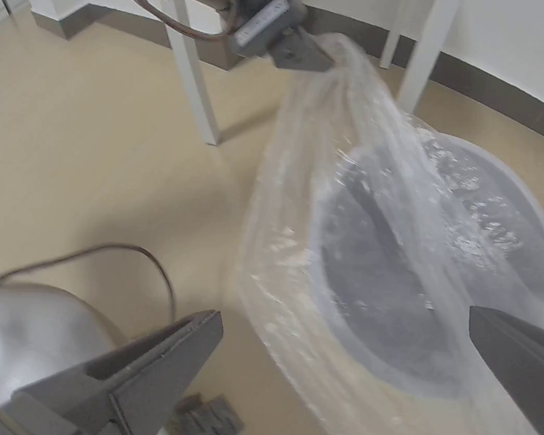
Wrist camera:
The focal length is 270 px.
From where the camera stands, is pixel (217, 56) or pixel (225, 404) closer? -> pixel (225, 404)
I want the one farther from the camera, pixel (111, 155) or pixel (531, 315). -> pixel (111, 155)
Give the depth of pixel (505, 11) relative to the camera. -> 33.2 cm
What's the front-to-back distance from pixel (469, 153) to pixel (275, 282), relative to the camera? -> 21.2 cm
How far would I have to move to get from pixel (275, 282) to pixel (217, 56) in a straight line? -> 56.0 cm
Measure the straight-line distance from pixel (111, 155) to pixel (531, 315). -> 72.0 cm
